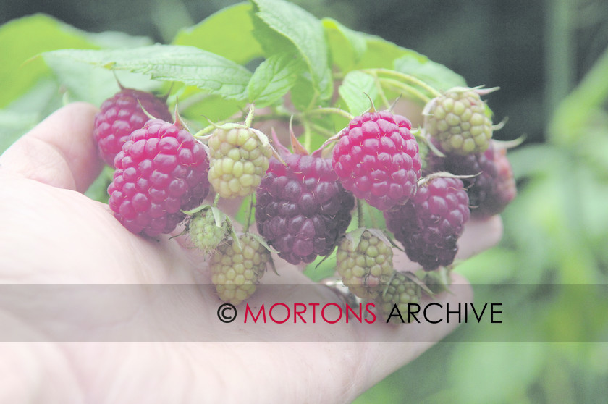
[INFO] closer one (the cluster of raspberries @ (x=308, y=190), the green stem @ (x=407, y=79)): the cluster of raspberries
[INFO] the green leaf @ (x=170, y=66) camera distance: 22.2 centimeters
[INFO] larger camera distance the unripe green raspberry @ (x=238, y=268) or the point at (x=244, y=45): the point at (x=244, y=45)
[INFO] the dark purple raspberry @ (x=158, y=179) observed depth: 20.1 centimeters
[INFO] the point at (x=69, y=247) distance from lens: 19.4 centimeters
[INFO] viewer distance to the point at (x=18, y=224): 19.4 centimeters
